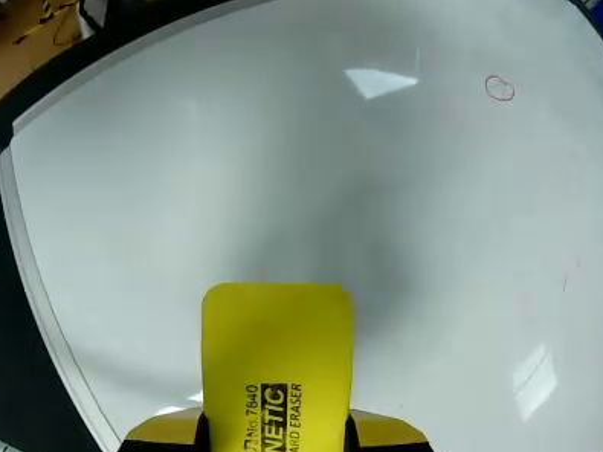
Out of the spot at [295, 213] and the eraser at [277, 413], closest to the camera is the eraser at [277, 413].
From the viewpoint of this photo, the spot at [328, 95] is 19.6 centimetres away.
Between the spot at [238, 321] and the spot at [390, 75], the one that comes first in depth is the spot at [238, 321].
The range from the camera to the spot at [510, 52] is 23.7 centimetres.
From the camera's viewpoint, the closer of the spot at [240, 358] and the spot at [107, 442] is the spot at [240, 358].
